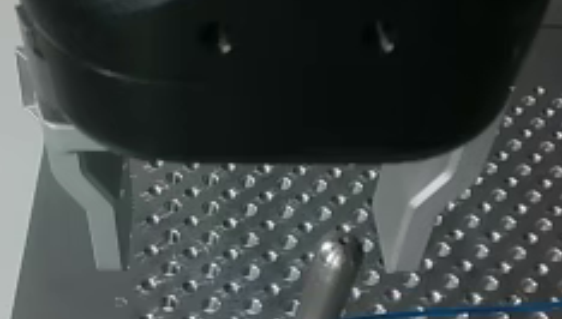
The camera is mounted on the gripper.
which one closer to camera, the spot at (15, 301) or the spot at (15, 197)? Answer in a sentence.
Of the two, the spot at (15, 301) and the spot at (15, 197), the one nearest the camera is the spot at (15, 301).
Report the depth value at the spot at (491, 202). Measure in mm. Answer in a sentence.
Along the camera's viewing axis, the spot at (491, 202) is 416mm out.
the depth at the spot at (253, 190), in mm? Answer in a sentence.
The range from the camera to the spot at (253, 190) is 395mm.
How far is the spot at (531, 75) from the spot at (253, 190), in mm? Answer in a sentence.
As the crow flies, the spot at (531, 75) to the spot at (253, 190) is 217mm.
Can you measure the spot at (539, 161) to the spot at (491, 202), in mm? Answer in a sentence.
The straight-line distance between the spot at (539, 161) and the spot at (491, 202) is 49mm.
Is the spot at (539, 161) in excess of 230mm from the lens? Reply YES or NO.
YES
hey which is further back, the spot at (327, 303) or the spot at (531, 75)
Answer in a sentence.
From the camera's viewpoint, the farther of the spot at (327, 303) and the spot at (531, 75) is the spot at (531, 75).
